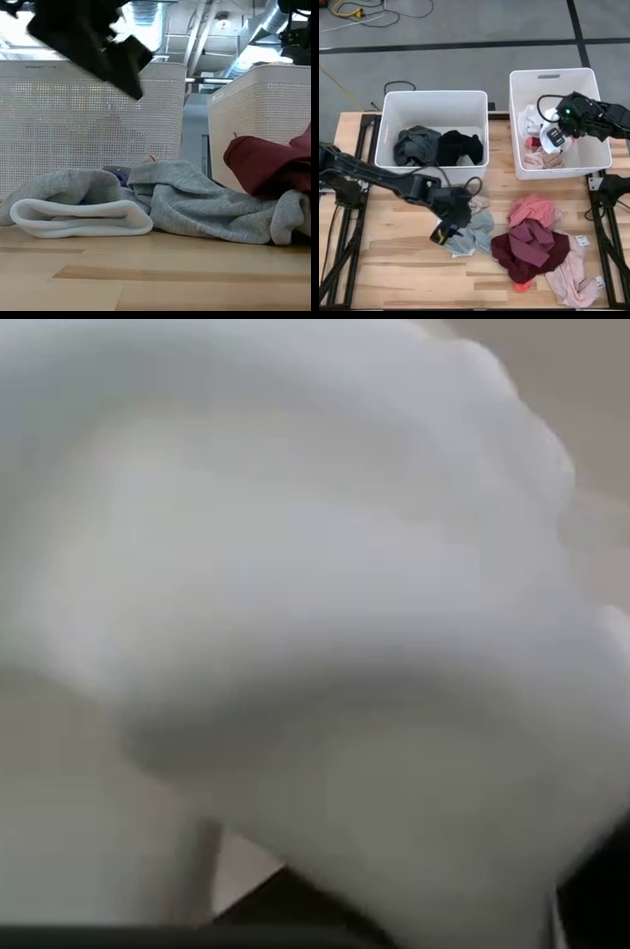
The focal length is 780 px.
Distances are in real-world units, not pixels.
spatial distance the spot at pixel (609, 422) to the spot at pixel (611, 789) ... 9.9 inches
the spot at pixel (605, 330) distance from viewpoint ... 10.4 inches
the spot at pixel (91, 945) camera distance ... 1.5 inches
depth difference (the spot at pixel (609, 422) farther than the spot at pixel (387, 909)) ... 9.0 inches
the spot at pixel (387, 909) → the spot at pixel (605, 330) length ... 10.2 inches
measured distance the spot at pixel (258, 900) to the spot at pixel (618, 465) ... 11.1 inches
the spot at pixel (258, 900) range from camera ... 2.6 inches
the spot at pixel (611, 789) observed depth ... 3.1 inches
